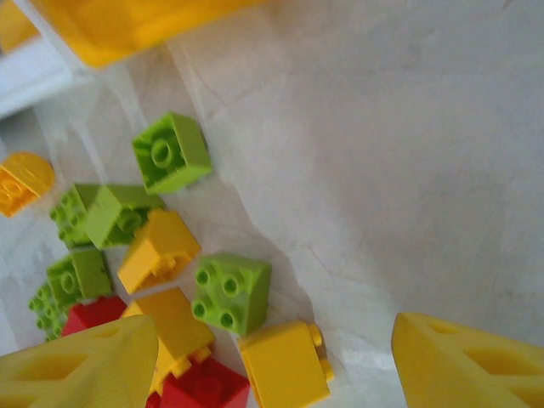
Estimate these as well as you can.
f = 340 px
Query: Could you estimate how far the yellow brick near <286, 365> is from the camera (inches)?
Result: It's 5.5 inches away.
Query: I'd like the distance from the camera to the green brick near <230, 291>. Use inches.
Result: The depth is 5.9 inches.
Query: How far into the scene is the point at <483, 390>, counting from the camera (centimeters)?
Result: About 5.5 centimeters.
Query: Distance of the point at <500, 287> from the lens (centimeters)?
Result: Its depth is about 12.2 centimeters.
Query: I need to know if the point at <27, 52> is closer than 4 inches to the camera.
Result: No.
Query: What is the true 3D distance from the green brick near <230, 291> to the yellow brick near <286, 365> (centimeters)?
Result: About 3.9 centimeters.
